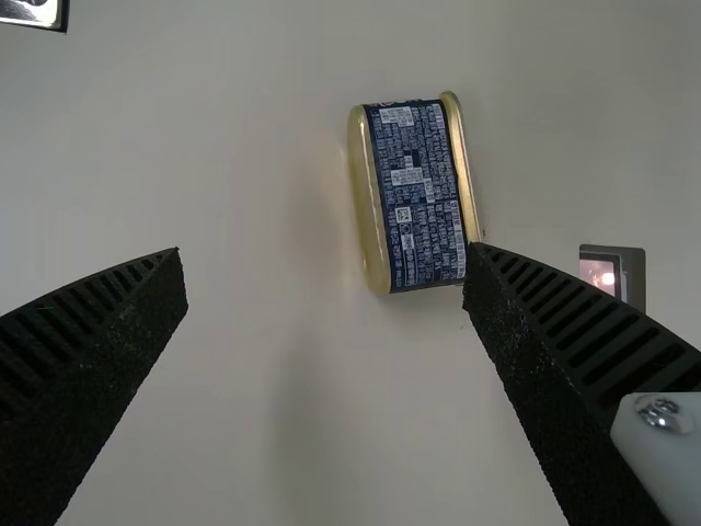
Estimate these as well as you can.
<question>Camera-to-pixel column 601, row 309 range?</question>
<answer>8.4cm</answer>
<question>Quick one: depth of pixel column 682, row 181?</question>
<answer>30.1cm</answer>
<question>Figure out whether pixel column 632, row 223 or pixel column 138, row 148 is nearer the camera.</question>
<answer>pixel column 138, row 148</answer>
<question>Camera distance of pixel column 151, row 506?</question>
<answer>22.9cm</answer>
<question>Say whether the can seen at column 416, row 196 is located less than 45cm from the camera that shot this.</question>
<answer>yes</answer>
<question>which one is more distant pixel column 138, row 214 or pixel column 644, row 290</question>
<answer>pixel column 644, row 290</answer>
